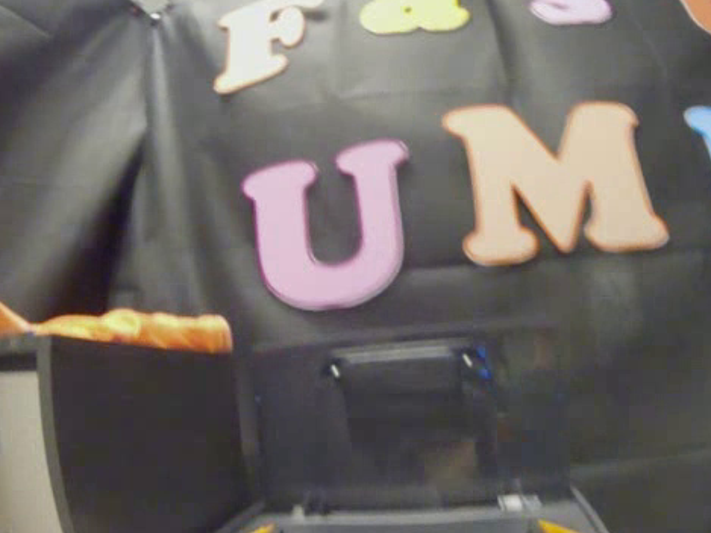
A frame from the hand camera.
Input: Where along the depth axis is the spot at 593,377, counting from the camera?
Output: approx. 0.682 metres
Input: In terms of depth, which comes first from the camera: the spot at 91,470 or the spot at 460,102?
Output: the spot at 91,470
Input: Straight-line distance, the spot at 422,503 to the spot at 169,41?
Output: approx. 1.286 metres
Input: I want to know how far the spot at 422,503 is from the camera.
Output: approx. 0.489 metres
